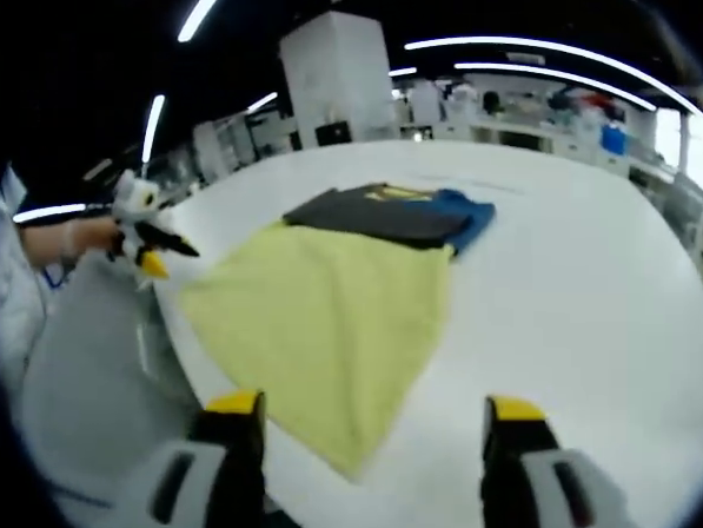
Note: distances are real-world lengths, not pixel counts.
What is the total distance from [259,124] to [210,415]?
6696mm

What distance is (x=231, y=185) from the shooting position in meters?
1.103

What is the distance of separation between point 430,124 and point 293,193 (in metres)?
2.194

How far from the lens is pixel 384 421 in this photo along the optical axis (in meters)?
0.135

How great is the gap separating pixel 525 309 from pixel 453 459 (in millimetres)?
145

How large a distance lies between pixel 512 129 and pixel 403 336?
2.652 m

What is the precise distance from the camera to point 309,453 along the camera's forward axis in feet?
0.408

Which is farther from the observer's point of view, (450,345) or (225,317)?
(225,317)

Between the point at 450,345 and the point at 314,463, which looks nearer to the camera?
the point at 314,463

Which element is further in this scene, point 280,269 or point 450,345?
point 280,269

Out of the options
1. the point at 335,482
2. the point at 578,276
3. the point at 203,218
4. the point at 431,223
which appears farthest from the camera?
the point at 203,218

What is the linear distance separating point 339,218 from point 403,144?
832 mm

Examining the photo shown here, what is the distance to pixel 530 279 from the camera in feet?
0.677

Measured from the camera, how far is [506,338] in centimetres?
16.2

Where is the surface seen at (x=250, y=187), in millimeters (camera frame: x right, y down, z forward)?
(-401, -302, 885)

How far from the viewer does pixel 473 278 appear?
0.228 metres

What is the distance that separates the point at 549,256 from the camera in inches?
8.92

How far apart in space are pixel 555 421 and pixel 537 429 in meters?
0.086

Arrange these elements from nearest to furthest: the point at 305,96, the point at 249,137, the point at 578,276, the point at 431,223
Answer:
the point at 578,276 → the point at 431,223 → the point at 305,96 → the point at 249,137

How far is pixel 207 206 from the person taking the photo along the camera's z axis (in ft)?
2.755

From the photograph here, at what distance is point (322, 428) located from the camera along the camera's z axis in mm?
138

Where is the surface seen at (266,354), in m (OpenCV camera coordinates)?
(-0.078, 0.080, 0.203)

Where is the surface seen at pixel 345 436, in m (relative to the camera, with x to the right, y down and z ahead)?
(-0.006, 0.110, 0.131)
